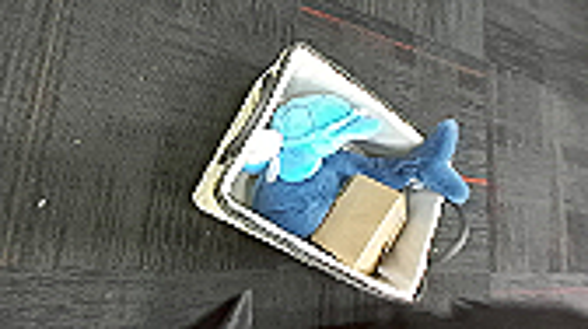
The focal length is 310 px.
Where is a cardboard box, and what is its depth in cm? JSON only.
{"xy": [362, 222], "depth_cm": 48.8}
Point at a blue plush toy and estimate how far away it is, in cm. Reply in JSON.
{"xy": [316, 162], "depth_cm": 46.7}
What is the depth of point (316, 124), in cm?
48.5
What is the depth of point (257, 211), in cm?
50.6
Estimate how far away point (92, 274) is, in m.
0.489
